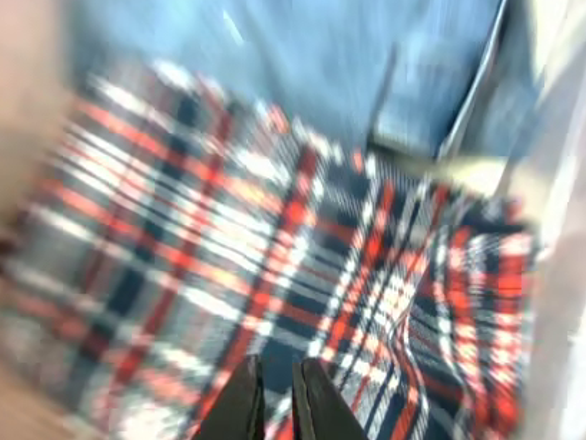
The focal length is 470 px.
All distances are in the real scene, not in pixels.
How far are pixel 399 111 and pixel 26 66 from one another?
293 millimetres

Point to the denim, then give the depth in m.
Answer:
(307, 36), 0.212 m

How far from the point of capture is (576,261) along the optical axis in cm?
25.4

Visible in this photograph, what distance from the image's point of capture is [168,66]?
229 mm

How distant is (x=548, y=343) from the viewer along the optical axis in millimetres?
251

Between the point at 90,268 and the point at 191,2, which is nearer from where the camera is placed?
the point at 90,268

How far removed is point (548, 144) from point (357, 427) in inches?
9.81

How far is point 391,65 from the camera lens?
0.660 feet

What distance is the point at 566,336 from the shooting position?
9.85 inches

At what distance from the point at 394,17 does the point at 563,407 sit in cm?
21.6

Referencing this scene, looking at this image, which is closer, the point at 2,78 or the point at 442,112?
the point at 442,112

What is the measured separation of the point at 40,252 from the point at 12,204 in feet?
0.490

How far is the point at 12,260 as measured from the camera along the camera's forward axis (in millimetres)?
215

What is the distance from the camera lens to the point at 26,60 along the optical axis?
343mm

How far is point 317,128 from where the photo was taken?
0.208 meters

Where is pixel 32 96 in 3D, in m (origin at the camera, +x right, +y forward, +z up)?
(-0.193, 0.338, 0.092)

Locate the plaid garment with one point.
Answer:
[262,250]

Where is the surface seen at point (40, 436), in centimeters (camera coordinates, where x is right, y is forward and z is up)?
(-16.6, 30.6, -14.3)

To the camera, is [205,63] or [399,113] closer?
[399,113]
